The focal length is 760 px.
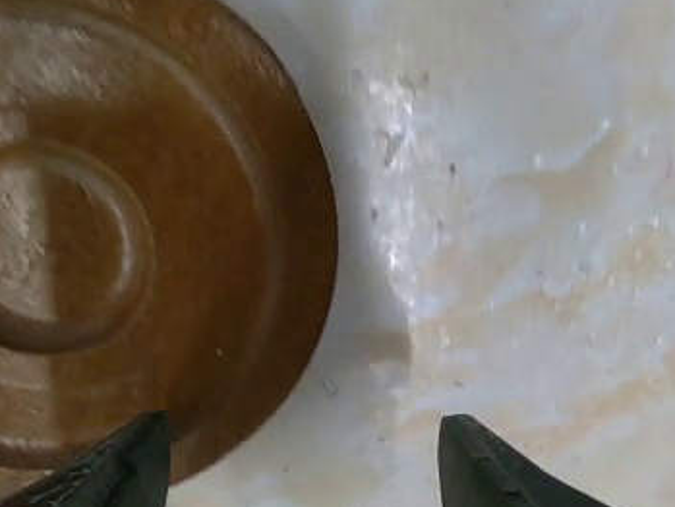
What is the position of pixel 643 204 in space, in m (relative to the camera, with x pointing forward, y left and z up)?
(0.164, -0.065, 0.010)

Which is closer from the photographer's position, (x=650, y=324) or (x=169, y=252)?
(x=169, y=252)

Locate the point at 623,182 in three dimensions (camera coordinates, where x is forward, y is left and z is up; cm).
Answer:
(16.2, -6.0, 1.5)

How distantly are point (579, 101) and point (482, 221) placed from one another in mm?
30

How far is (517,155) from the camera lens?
156 millimetres

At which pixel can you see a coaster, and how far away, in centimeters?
[24,202], 14.1 centimeters

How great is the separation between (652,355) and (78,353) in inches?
5.02

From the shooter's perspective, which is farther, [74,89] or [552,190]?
[552,190]

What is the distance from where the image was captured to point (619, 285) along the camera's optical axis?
169mm

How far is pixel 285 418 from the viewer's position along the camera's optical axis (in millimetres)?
165

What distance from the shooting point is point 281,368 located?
0.505 ft

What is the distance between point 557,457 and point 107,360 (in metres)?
0.108

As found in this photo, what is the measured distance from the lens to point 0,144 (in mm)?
136

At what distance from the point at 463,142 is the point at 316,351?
0.173 feet

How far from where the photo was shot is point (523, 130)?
155 mm

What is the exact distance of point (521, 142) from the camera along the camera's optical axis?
0.155 meters

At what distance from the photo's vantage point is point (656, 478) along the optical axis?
0.613ft
